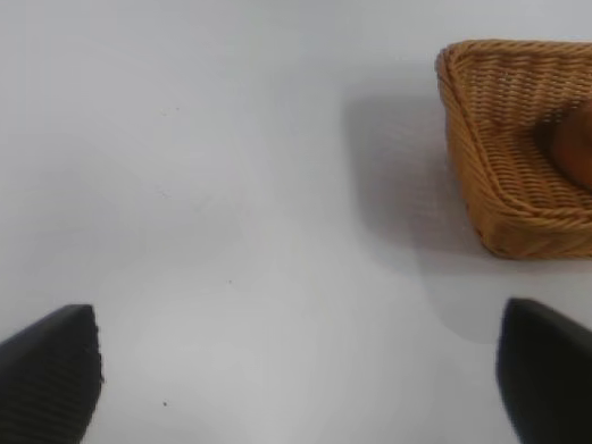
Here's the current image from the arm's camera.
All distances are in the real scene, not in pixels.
### Please compute the straight-line distance between the spot at pixel x=247, y=275 and the spot at pixel x=263, y=91.
Approximately 21.1 centimetres.

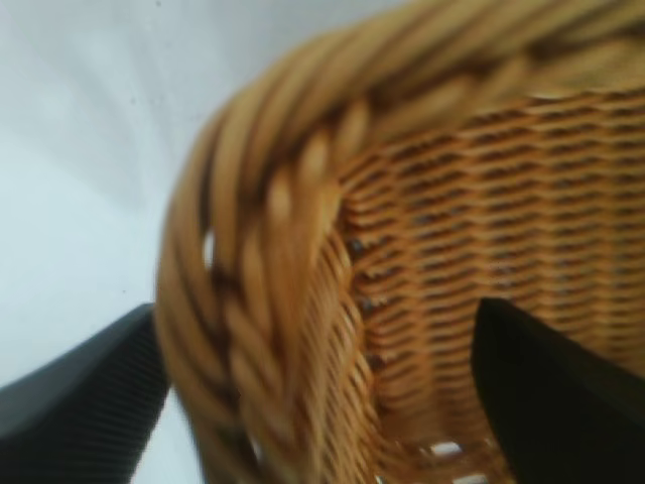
### Please compute the straight-line distance between the spot at pixel x=167, y=49 and the spot at pixel x=629, y=98.
Approximately 13.6 centimetres.

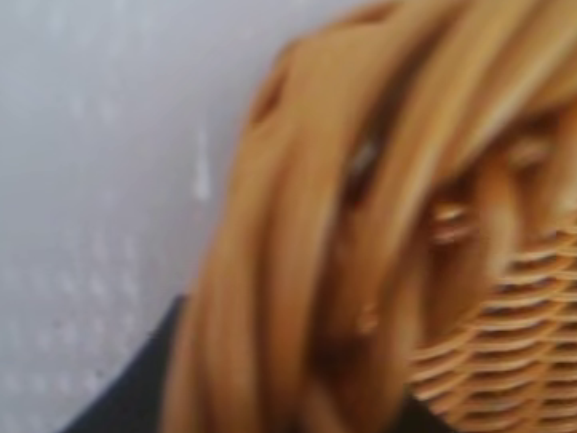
### Please compute the straight-line distance between the spot at pixel x=144, y=248 and the spot at pixel x=59, y=87.
Approximately 3.6 centimetres.

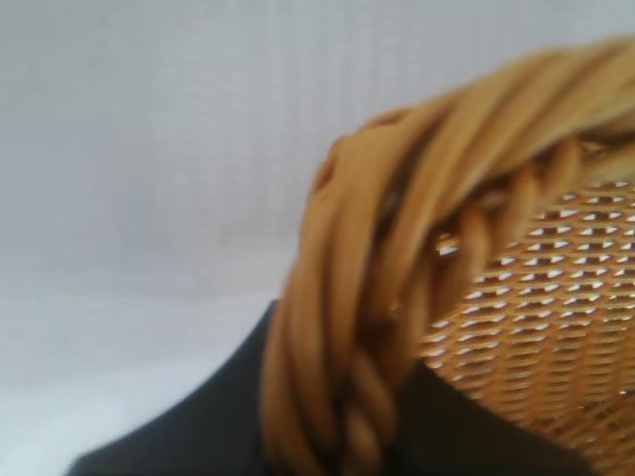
### Please compute the straight-line distance between the spot at pixel x=228, y=376 and the spot at pixel x=47, y=224.
Approximately 14.3 centimetres.

